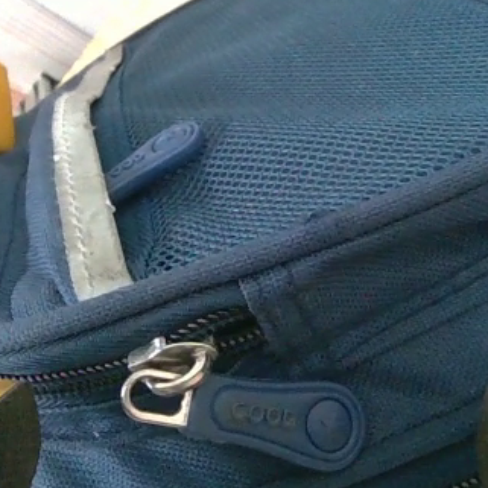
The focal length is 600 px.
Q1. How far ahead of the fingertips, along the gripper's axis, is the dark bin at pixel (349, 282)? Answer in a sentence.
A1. No dark bin in view, so I can't say.

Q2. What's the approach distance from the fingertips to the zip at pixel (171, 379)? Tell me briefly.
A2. 14mm from the fingertips.

